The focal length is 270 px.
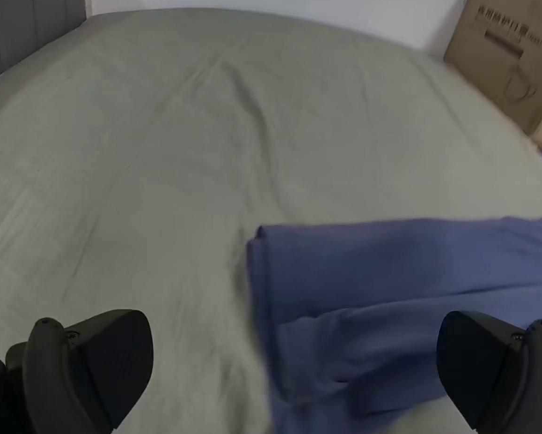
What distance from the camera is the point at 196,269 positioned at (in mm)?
195

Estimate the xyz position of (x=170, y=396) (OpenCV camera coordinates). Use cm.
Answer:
(-6.6, 11.5, 13.9)

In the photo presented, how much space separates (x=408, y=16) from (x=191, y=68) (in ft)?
3.097

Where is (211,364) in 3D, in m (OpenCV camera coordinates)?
(-0.040, 0.097, 0.157)

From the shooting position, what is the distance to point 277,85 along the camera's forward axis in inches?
15.21

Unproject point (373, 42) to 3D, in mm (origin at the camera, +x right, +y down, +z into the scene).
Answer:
(341, -590, 724)

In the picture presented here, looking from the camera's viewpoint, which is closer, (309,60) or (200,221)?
(200,221)

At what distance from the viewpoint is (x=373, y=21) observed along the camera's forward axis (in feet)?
2.591

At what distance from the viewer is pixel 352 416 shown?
14.0 centimetres

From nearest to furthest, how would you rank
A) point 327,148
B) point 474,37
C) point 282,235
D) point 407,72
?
point 282,235, point 327,148, point 407,72, point 474,37

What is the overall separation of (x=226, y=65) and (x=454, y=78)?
79.9cm

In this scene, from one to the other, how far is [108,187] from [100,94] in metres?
0.203

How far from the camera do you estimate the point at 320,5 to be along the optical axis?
0.749 meters

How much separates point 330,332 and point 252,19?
845 mm

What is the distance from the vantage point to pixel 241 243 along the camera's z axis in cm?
21.4

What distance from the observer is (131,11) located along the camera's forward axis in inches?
27.58

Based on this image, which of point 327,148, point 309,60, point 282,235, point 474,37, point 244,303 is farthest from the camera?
point 474,37

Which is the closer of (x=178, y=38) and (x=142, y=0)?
(x=178, y=38)

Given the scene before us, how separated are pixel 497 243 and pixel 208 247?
0.312 meters

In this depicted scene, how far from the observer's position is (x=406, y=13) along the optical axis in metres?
0.744

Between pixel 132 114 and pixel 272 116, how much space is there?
7.21 inches

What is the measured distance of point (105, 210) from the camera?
21.0cm
